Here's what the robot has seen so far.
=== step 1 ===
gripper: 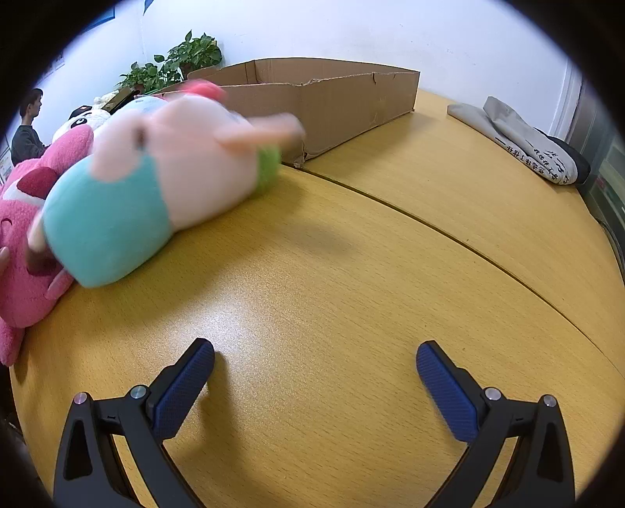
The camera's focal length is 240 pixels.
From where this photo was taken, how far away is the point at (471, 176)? 22.8 centimetres.
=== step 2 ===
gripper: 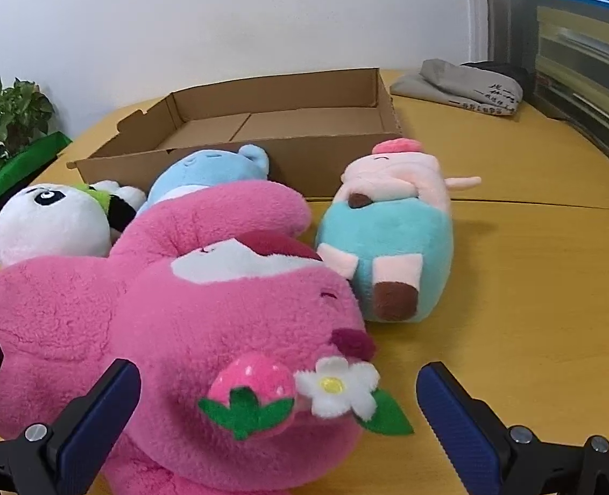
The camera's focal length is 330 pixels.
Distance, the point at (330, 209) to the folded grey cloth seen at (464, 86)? 65.7 centimetres.
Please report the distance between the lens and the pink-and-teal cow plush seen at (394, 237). 19.6 centimetres.
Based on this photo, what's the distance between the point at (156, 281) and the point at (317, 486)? 15.5 centimetres.
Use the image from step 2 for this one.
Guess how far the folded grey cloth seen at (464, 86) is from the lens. 65.3 centimetres.
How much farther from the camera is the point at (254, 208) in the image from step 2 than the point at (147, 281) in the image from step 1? 6.4 centimetres.
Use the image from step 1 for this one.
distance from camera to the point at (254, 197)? 19.0 centimetres.
